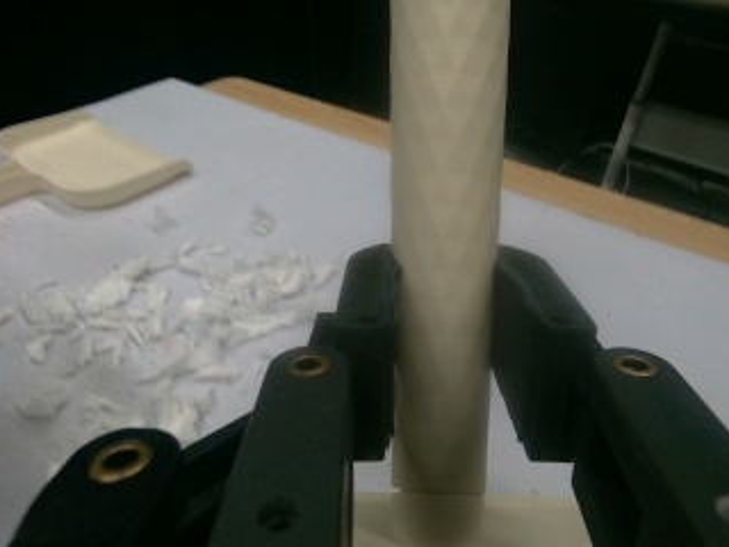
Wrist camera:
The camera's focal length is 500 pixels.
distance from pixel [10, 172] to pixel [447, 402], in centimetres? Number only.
47.8
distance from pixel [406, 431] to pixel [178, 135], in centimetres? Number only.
51.4
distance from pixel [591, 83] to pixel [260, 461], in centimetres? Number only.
181.8
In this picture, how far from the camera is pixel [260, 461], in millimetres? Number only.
56
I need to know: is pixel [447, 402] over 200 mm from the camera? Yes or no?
no
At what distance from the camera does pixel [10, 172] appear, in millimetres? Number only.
438
